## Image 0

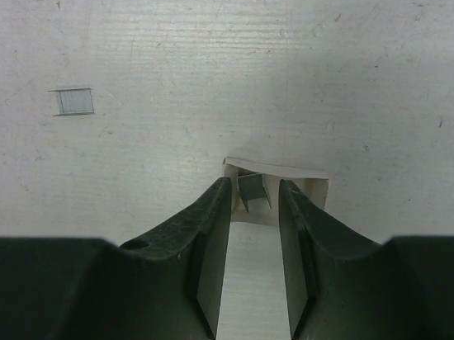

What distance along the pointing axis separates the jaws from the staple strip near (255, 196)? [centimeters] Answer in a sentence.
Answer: The remaining forward travel before the fingers are even with the staple strip near (255, 196) is 0.5 centimetres.
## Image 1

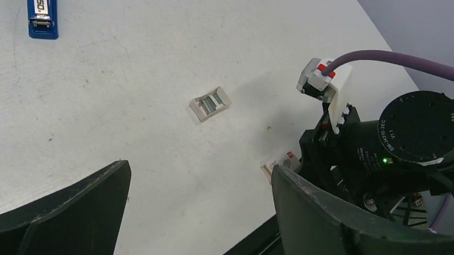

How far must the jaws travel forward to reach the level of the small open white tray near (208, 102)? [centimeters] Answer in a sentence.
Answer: Along where the gripper points, the separation between its tips and the small open white tray near (208, 102) is 22.2 centimetres.
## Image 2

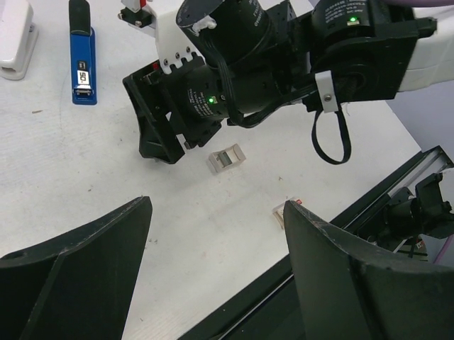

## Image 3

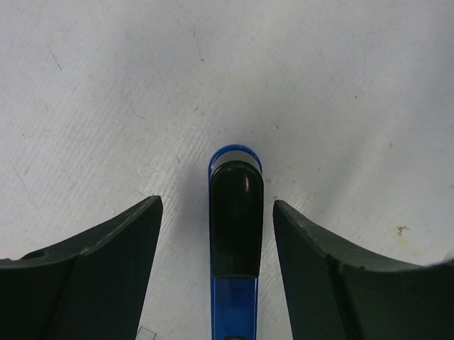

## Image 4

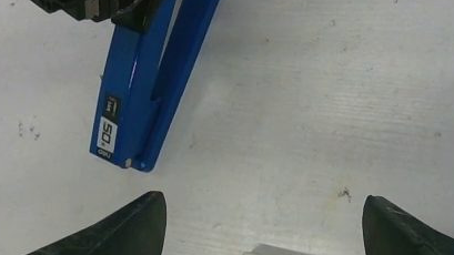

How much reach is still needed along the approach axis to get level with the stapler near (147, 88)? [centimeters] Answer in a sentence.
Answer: The approach depth from the fingertips to the stapler near (147, 88) is about 11.3 centimetres.
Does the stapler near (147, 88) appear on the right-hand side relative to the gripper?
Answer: Nope.
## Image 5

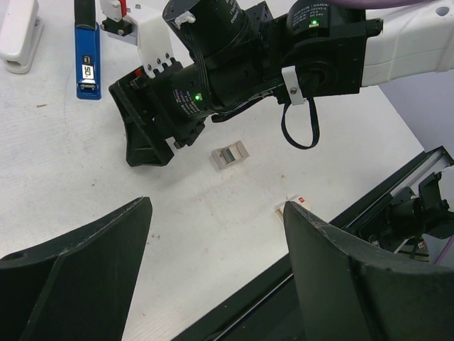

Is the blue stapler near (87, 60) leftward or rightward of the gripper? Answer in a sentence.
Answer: The blue stapler near (87, 60) is positioned to the gripper's left.
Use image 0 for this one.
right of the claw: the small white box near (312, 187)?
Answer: Yep.
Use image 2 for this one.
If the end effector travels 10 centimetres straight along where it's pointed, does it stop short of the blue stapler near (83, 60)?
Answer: Yep.
